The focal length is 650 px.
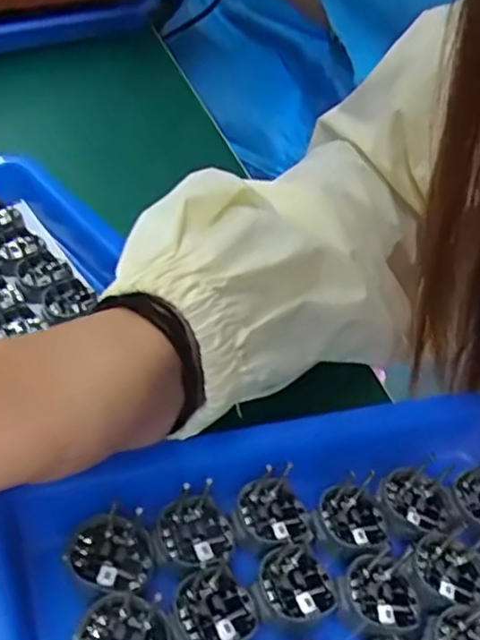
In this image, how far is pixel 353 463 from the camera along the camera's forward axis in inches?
10.18

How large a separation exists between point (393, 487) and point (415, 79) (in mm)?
180

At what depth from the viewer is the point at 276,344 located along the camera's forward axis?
0.240 m

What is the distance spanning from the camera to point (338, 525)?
236 millimetres

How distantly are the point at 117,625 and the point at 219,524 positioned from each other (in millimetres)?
49

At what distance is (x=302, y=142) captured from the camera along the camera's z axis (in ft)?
2.103

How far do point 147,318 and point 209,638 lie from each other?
0.330 feet

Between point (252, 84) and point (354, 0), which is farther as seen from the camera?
point (252, 84)

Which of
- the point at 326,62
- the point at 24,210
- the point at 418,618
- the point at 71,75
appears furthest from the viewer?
the point at 326,62

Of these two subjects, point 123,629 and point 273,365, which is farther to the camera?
point 273,365

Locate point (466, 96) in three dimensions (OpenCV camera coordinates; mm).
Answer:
(63, -62, 189)

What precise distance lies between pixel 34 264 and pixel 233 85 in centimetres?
37.0

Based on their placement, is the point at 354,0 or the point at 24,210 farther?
the point at 354,0

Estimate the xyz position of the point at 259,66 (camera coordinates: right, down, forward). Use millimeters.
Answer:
(18, -245, 649)

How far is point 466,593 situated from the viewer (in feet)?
0.745

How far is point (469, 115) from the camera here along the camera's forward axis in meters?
0.193

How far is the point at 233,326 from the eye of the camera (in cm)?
22.0

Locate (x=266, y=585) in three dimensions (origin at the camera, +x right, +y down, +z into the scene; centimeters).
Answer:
(0.9, 8.8, 21.3)

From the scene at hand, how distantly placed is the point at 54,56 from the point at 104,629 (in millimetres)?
476

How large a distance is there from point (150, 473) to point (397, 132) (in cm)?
19.2

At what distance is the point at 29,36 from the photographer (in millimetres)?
515

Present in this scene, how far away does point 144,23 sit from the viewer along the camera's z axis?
0.549 metres

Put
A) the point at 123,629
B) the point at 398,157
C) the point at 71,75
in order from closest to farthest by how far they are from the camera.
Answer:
the point at 123,629, the point at 398,157, the point at 71,75
